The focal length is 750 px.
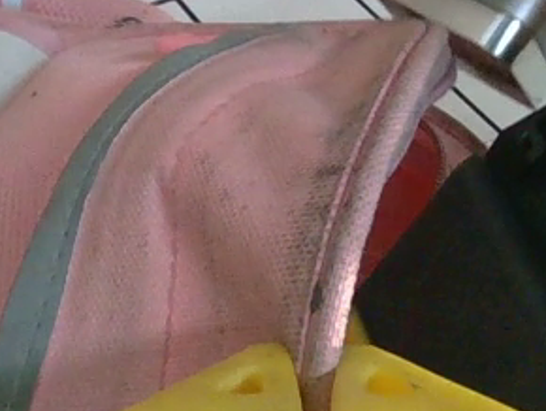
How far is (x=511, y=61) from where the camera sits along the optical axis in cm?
16.1

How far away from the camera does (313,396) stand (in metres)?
0.081

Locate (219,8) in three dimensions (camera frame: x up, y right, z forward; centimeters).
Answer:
(11.4, -3.1, 42.4)

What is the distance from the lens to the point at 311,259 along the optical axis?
95 millimetres

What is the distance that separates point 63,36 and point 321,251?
8.70 inches

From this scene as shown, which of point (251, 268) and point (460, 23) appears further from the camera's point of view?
point (460, 23)

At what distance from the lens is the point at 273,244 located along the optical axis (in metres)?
0.101

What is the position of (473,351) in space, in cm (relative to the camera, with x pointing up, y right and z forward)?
(-2.4, 3.4, 12.8)

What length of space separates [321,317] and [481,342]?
0.048 metres

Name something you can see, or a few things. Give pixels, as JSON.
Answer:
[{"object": "pink student bag", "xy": [125, 206]}]

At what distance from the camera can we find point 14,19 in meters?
0.287

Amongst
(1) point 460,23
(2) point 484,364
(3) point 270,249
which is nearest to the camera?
(3) point 270,249

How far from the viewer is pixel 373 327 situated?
0.141m

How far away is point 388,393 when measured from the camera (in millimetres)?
82

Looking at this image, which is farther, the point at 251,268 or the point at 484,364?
the point at 484,364

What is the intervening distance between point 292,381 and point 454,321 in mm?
56

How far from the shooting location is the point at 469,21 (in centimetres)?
15.6
